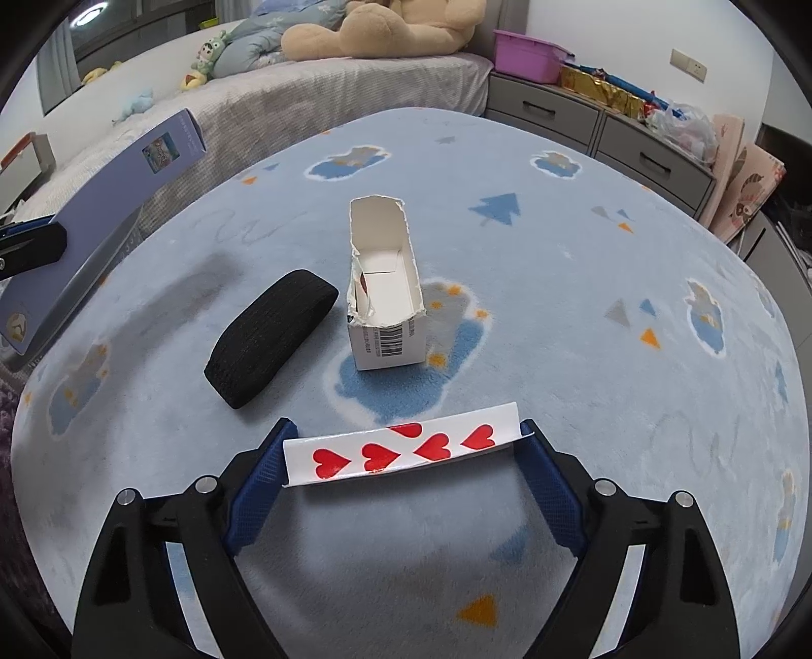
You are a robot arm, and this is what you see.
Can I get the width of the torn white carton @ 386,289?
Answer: 2.6 centimetres
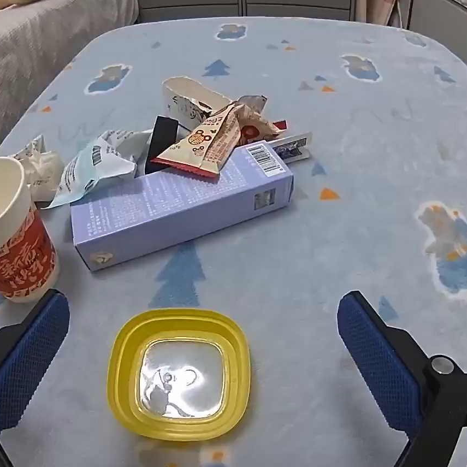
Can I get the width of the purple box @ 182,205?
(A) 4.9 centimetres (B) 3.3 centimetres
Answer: A
